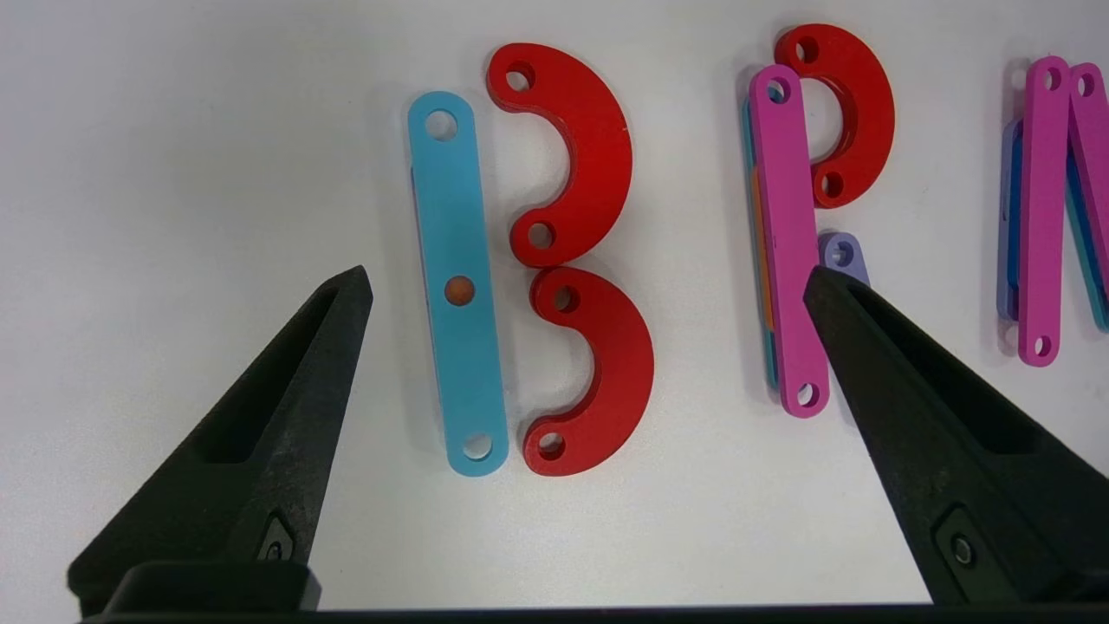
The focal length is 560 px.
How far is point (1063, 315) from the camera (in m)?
0.261
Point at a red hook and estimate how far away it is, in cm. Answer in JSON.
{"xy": [564, 94], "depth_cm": 18.2}
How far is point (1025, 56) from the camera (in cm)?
24.2
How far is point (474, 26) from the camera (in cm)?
18.0
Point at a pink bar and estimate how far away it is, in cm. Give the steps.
Pixel: (775, 118)
Opposite edges: (773, 65), (808, 416)
Apparent span = sqrt((808 - 773)^2 + (416 - 65)^2) = 353 px
Physical span: about 13.0 cm
Distance from the camera = focal length * physical span / apparent span = 560 * 13.0 / 353 = 20.6 cm
